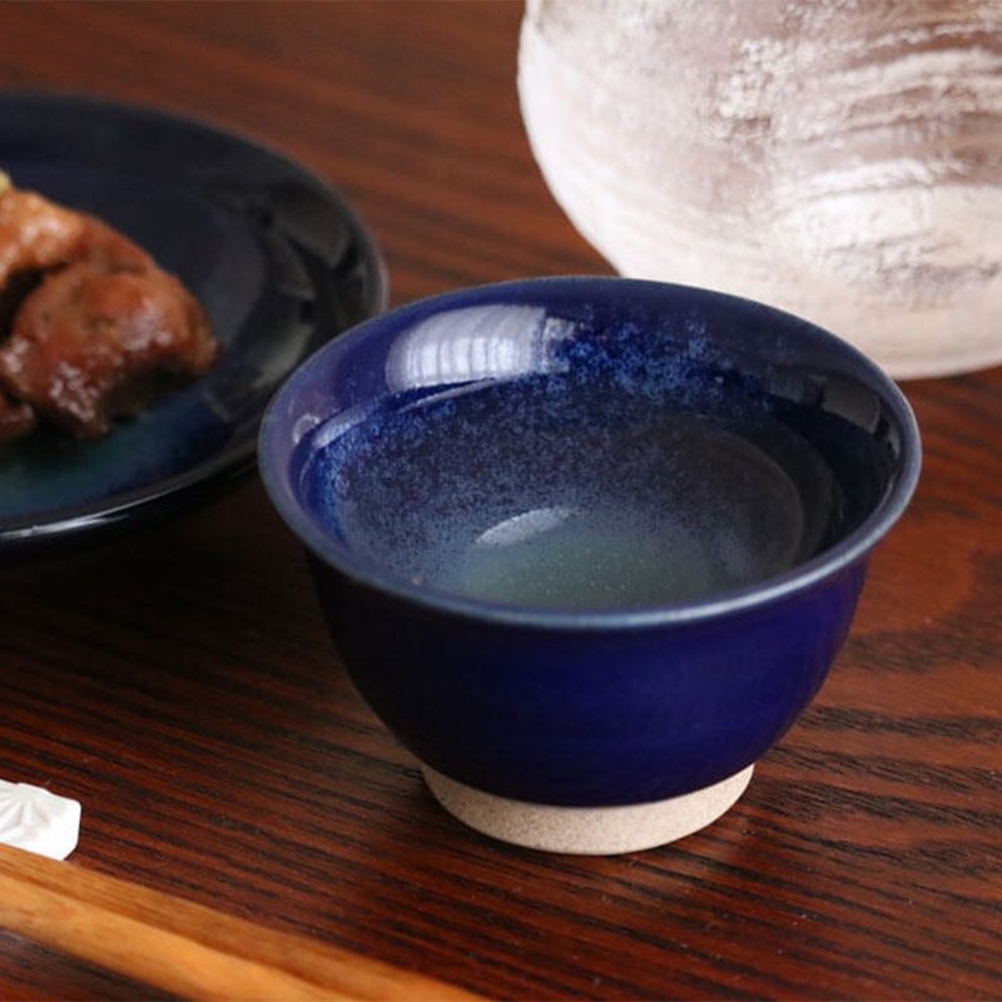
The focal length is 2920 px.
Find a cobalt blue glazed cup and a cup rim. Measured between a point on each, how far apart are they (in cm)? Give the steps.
Cobalt blue glazed cup: at (590, 537), depth ≈ 35.8 cm
Cup rim: at (599, 616), depth ≈ 30.5 cm
Gap in the image plane ≈ 0.8 cm
Depth gap = 35.8 − 30.5 = 5.3 cm
Total distance = √(gap in the image plane² + depth gap²) = √(0.8² + 5.3²) = 5.4 cm
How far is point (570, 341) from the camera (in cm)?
36.5
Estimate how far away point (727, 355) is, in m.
0.358
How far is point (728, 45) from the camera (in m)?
0.405
